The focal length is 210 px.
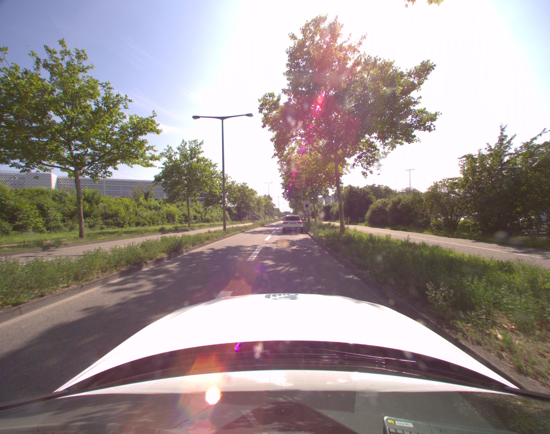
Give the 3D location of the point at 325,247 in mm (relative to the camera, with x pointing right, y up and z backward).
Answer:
(2089, -1404, -9138)

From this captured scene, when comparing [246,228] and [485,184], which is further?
[246,228]

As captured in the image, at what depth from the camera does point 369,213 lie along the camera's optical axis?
25957mm

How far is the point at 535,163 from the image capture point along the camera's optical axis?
9163mm

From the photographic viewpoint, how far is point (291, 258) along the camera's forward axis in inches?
286

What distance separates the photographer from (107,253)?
612 centimetres

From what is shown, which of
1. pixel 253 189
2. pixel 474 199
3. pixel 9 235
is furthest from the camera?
pixel 253 189

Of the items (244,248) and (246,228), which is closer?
(244,248)

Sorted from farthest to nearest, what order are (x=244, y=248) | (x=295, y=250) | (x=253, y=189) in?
(x=253, y=189) → (x=244, y=248) → (x=295, y=250)

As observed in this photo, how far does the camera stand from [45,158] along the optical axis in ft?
46.1

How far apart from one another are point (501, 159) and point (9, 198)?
39.6 metres

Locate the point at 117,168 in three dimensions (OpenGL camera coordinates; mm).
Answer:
(-13805, 4013, -17564)

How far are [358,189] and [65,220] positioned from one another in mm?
39971

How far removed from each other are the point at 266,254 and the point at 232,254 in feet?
4.73

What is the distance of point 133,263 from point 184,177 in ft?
94.8

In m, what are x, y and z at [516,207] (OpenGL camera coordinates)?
(12.32, 0.40, -10.68)

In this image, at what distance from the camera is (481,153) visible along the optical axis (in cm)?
1142

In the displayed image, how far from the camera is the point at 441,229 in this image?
14659 mm

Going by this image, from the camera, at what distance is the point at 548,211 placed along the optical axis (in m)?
9.19

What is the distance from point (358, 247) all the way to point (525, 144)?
10218mm

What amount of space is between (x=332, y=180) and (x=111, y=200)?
1447 inches

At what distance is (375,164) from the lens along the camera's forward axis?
13631 millimetres

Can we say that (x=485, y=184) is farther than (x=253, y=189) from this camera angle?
No
